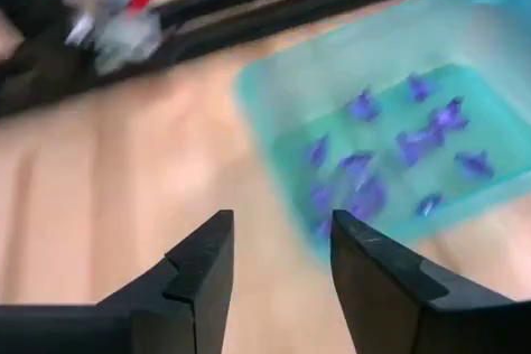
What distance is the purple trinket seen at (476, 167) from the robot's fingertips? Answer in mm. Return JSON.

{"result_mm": 180}

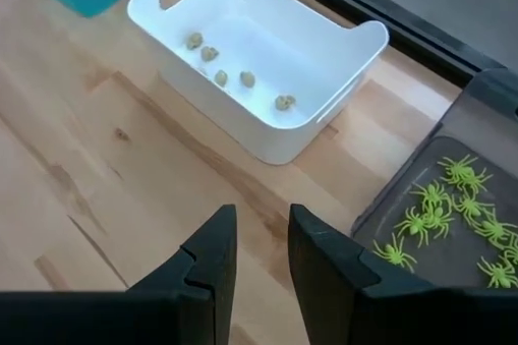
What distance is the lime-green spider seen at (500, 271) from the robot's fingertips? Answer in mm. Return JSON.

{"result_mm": 248}

